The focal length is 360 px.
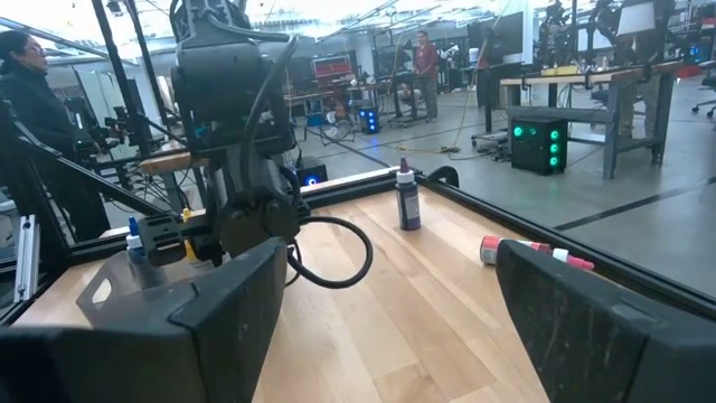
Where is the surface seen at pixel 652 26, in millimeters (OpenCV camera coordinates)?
(1992, -1174, 2410)

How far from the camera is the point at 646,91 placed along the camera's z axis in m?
2.994

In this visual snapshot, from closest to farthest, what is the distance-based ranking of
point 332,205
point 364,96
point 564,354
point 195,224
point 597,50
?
1. point 564,354
2. point 195,224
3. point 332,205
4. point 597,50
5. point 364,96

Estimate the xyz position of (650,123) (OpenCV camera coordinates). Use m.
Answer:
(2.482, -0.651, 3.024)

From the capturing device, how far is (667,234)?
76.81 inches

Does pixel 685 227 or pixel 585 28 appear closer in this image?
pixel 685 227

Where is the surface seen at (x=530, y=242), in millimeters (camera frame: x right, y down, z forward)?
(237, 57, 491)

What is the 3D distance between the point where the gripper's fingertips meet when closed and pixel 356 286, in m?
0.366

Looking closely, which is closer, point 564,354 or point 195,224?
point 564,354

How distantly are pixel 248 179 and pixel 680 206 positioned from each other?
9.392ft

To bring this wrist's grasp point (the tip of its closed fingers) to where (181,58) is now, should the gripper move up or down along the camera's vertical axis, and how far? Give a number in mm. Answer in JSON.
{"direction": "up", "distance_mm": 123}

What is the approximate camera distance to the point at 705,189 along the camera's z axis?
2379 mm

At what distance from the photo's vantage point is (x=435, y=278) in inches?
17.84

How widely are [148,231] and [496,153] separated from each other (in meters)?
3.813

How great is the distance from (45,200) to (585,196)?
2920 mm

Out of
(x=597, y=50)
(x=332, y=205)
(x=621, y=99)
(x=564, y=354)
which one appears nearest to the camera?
(x=564, y=354)

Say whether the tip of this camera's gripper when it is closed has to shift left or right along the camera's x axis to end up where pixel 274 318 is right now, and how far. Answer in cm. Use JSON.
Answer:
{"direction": "left", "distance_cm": 3.3}

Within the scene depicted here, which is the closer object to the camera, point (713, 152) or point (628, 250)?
point (628, 250)

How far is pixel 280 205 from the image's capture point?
0.915 feet

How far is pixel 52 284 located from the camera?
0.603 meters

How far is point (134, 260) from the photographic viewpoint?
47.8 cm

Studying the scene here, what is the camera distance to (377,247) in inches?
21.94

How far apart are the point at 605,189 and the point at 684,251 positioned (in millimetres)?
911

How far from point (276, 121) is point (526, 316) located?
251mm

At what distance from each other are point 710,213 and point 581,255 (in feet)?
8.075

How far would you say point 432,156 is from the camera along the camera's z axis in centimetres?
369.5

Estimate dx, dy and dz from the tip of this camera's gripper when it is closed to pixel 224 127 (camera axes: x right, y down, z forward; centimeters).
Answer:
(-11.7, -7.7, 17.9)
